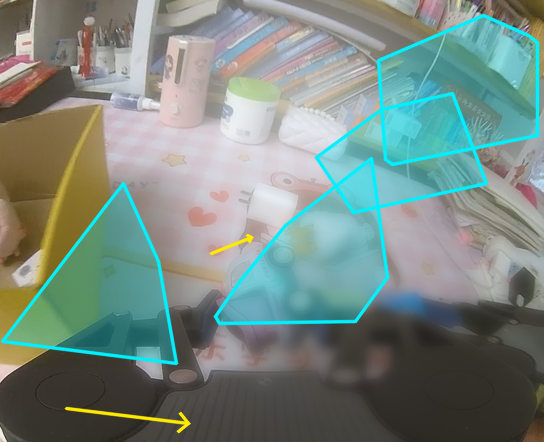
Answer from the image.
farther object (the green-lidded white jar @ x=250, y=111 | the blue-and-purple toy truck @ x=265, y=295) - the green-lidded white jar
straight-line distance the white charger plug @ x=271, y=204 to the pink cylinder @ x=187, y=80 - 10.9 inches
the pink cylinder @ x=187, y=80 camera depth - 16.1 inches
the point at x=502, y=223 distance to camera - 15.7 inches
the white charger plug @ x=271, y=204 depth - 12.4 inches
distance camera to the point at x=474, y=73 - 19.4 inches
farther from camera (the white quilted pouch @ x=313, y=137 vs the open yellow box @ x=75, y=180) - the white quilted pouch
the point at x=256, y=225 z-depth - 13.2 inches
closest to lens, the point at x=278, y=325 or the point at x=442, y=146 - the point at x=278, y=325
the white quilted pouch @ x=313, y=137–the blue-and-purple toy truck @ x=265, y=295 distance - 15.8 inches
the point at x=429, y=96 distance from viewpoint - 21.1 inches
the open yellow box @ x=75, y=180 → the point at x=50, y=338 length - 4.3 inches
